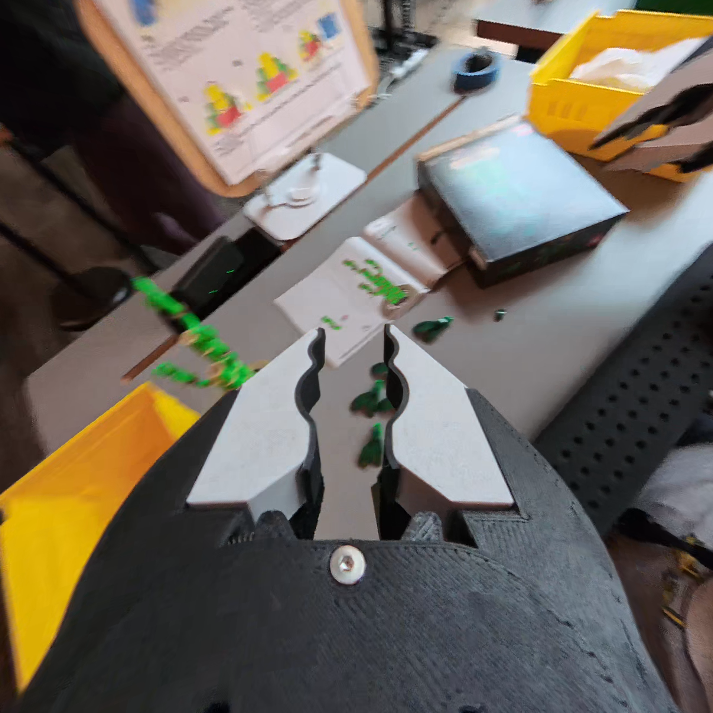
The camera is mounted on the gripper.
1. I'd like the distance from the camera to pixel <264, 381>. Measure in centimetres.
9.8 centimetres.
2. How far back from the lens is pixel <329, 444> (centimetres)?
40.4 centimetres.
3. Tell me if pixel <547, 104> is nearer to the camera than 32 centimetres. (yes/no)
No.
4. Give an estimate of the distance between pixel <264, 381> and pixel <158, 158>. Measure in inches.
57.2 inches.
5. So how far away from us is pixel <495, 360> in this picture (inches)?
16.0 inches.
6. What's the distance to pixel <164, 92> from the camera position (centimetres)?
36.6 centimetres.
